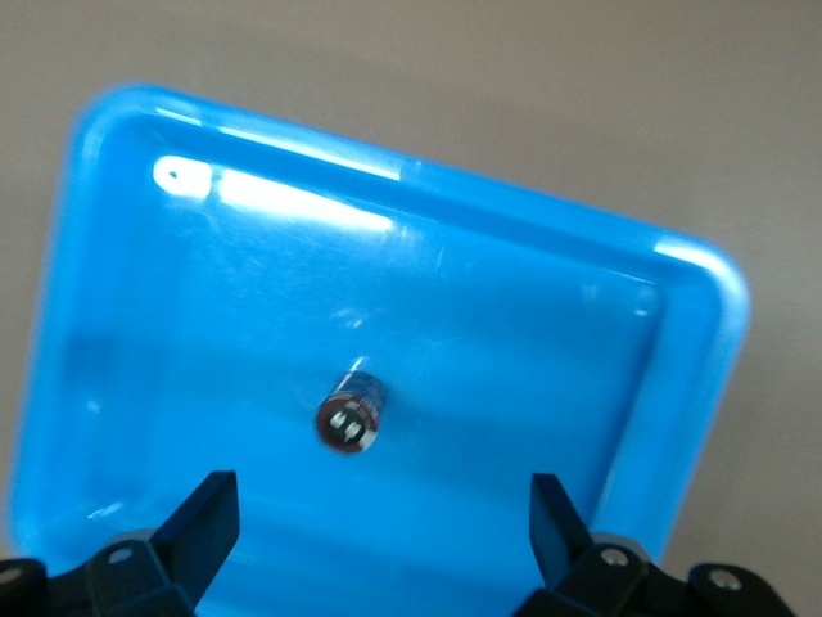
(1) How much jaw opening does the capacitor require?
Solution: About 0.027 metres
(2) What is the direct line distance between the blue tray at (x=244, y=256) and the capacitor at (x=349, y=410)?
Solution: About 0.102 metres
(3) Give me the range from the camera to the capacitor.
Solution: About 0.234 metres
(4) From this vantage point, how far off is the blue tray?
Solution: About 0.266 metres
